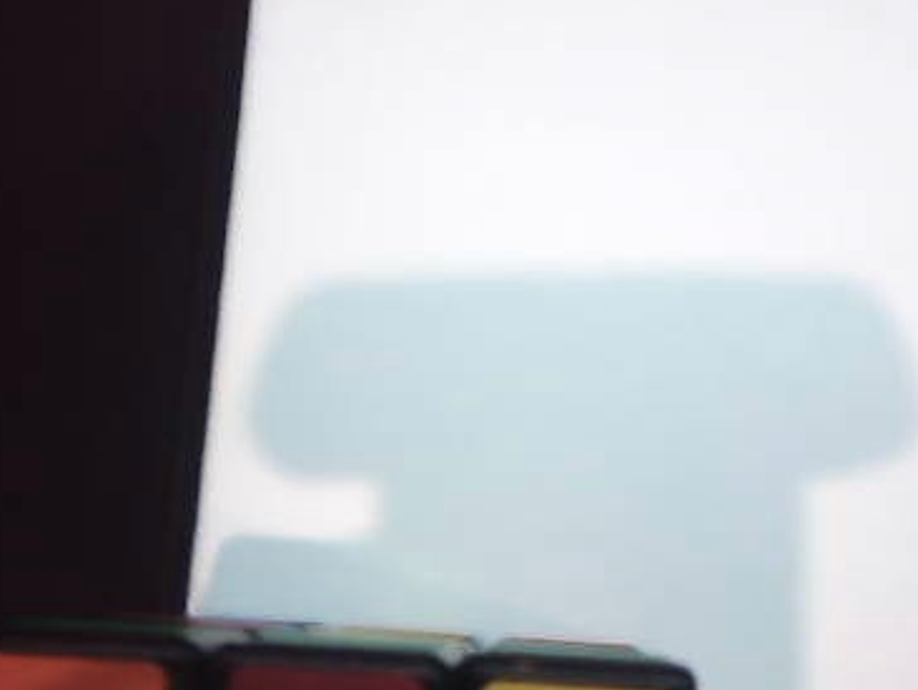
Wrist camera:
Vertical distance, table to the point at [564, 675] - 56 mm.
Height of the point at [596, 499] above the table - 0 mm.
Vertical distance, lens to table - 146 mm.
